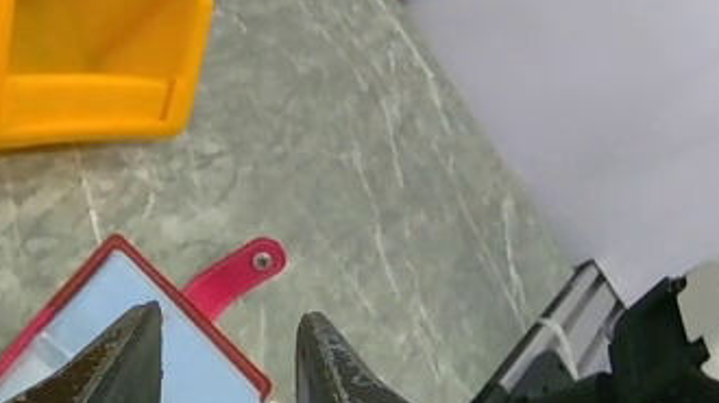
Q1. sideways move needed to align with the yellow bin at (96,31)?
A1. That's 0.079 m to the left.

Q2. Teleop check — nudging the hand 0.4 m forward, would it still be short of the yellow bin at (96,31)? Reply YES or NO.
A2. NO.

